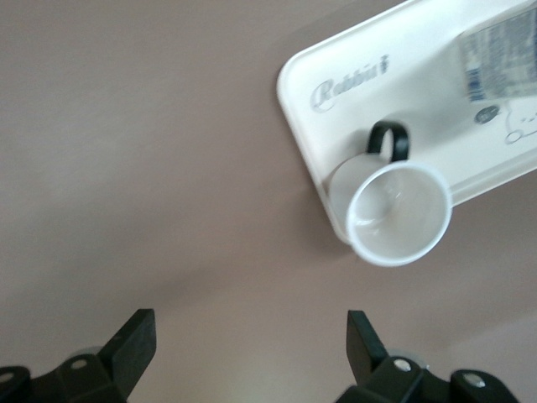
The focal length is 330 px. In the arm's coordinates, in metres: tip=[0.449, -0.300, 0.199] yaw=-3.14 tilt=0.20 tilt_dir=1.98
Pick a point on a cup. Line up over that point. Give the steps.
Cup: at (394, 205)
Where the gripper would land: (246, 211)
Gap right in the picture ≈ 0.170 m
Gap up in the picture ≈ 0.001 m
Picture right, in the arm's axes = (cos(yaw), sin(yaw)) = (cos(-3.14), sin(-3.14)) = (-1.000, -0.002)
Picture up, in the arm's axes = (-sin(yaw), cos(yaw)) = (0.002, -1.000)
Move = gap right × picture right + gap up × picture up = 0.170 × (-1.000, -0.002) + 0.001 × (0.002, -1.000) = (-0.170, -0.001) m
Target = tip + move = (0.449, -0.300) + (-0.170, -0.001) = (0.279, -0.301) m
Distance to move = √((-0.170)² + (-0.001)²) = 0.170 m
Lined up before moving (within 0.02 m)? 0.170 ≥ 0.02, so no
